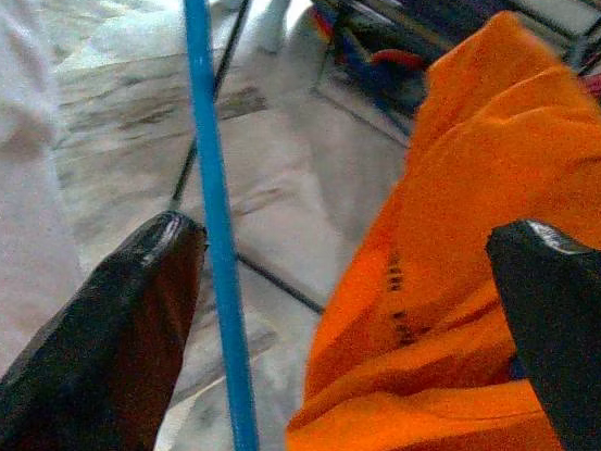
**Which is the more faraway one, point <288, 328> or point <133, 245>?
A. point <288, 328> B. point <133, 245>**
A.

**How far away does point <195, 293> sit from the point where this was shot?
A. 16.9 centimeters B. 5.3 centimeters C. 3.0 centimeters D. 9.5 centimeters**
D.

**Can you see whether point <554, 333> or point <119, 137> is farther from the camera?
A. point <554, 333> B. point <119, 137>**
B.

